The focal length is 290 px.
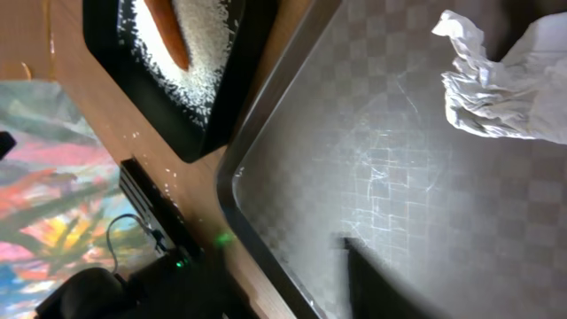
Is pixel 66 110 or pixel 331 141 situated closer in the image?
pixel 331 141

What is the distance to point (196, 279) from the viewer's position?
0.233 feet

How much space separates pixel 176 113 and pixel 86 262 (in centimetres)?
100.7

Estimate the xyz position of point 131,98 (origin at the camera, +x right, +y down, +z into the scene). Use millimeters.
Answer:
(-180, -72, 344)

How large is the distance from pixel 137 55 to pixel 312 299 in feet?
1.200

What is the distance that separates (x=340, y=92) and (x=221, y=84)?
0.306 feet

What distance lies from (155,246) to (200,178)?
143 mm

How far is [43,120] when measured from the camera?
0.772m

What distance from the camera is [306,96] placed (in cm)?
22.9

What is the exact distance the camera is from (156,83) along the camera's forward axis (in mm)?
367

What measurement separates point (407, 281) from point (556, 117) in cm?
15.6

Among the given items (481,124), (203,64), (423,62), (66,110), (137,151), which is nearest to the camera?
(481,124)

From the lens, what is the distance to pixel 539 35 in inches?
5.19

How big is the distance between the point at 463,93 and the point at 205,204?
31.5cm

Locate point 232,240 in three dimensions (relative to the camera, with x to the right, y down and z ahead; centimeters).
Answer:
(-5.9, 10.0, 35.1)

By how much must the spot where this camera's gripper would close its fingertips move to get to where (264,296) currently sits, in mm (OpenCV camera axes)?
(-19, 127, 240)

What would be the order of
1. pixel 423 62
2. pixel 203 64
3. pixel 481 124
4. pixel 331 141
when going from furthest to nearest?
pixel 203 64 > pixel 331 141 > pixel 423 62 > pixel 481 124

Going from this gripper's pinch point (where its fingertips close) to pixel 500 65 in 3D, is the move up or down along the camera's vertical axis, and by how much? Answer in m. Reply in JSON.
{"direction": "up", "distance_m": 0.075}

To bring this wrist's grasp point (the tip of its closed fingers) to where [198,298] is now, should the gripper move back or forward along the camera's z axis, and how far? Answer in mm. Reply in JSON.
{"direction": "back", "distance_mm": 22}

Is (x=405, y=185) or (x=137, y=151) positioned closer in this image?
(x=405, y=185)

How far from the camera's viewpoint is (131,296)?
0.355 m

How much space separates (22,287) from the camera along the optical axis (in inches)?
37.16

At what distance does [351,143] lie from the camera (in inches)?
8.49

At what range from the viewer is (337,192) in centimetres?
23.4

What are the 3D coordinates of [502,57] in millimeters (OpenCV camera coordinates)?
(116, -53, 149)

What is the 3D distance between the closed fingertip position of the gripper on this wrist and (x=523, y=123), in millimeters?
106

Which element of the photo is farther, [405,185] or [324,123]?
[324,123]
